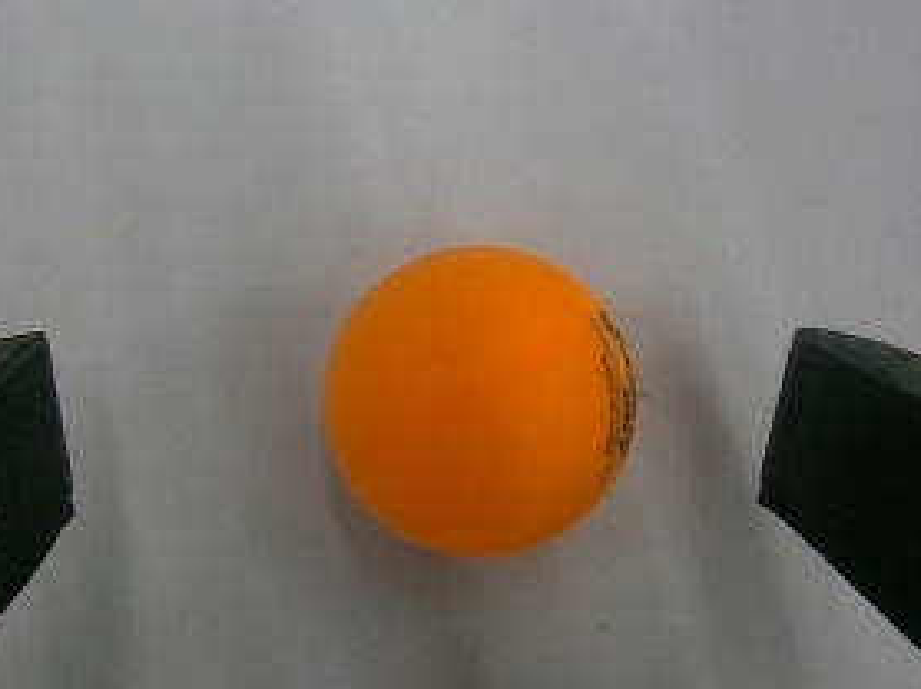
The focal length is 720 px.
Would you mind estimating how wide the orange ball at (x=478, y=375) is?

Roughly 37 mm

What depth does the camera see the orange ball at (x=478, y=375) at?

Roughly 81 mm

